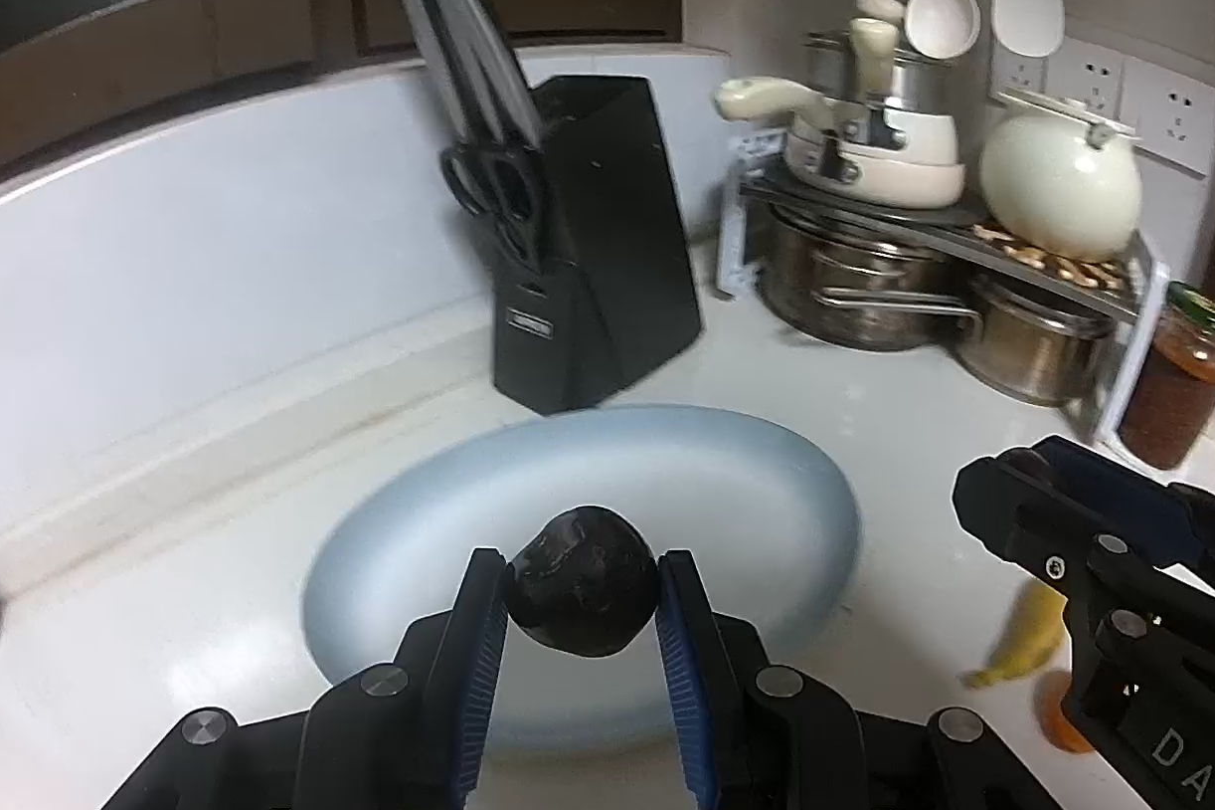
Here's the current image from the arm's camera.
Going straight from the cream kettle at (1061, 195) to the dark round fruit at (582, 594) covers 49.1 centimeters.
The dark round fruit at (582, 594) is roughly 2.9 centimeters across.
In this photo, of the dark round fruit at (582, 594) and the pale blue oval plate at (687, 492), the more distant one is the pale blue oval plate.
By my estimate, the black knife block at (588, 293) is 39.4 centimeters from the camera.
The 3D distance between the pale blue oval plate at (687, 492) and the black knife block at (588, 293) comes to 14.2 centimeters.
